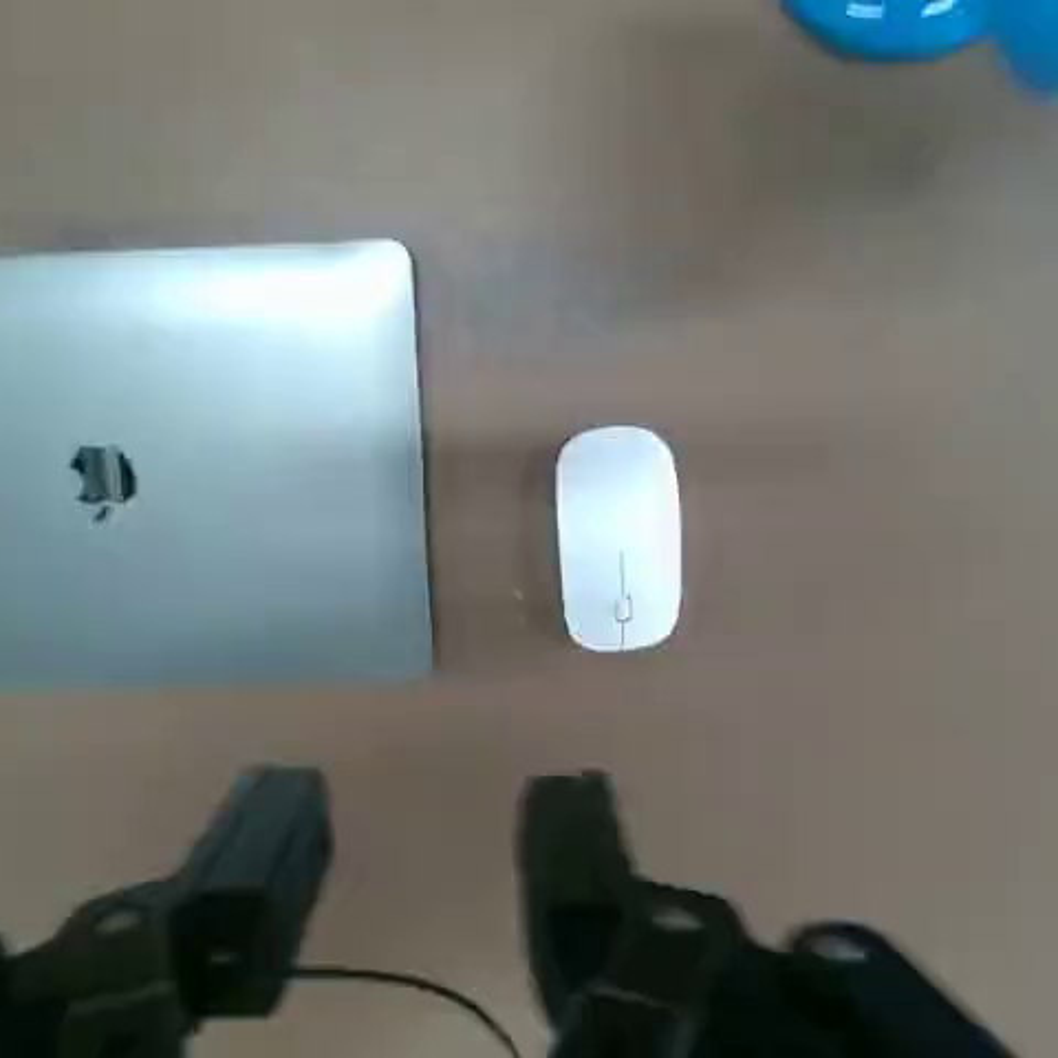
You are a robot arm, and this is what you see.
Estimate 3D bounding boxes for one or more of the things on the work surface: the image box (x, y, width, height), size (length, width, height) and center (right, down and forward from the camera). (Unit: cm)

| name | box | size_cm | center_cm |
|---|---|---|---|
| white computer mouse | [555, 425, 126, 227] | [10.8, 5.7, 1.7] | [4.3, 0.5, 41.8] |

